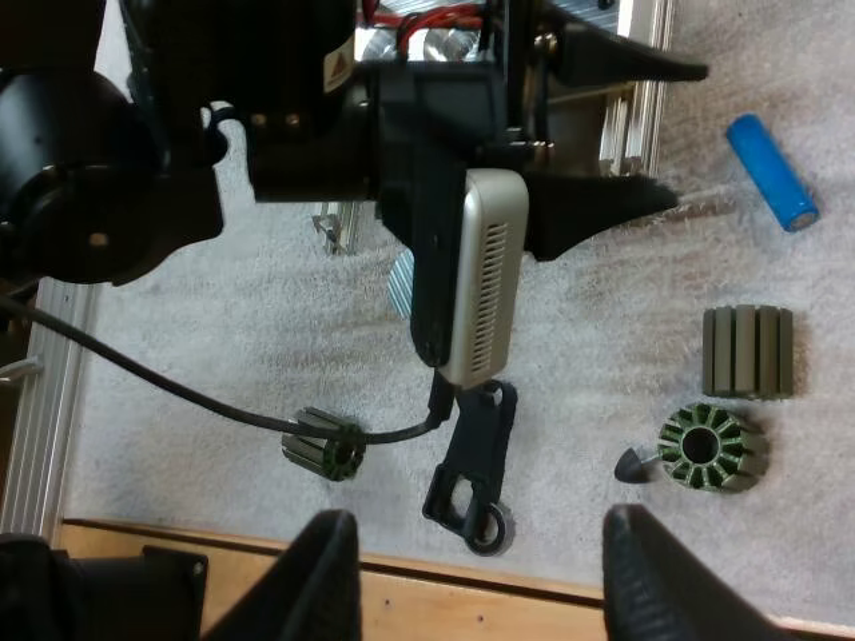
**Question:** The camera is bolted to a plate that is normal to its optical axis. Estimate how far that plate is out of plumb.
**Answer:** 51°

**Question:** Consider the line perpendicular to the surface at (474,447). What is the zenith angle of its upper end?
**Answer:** 6°

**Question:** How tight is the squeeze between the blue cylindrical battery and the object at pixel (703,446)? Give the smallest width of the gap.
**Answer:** 93 mm

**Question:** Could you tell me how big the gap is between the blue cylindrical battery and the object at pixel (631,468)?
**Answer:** 131 mm

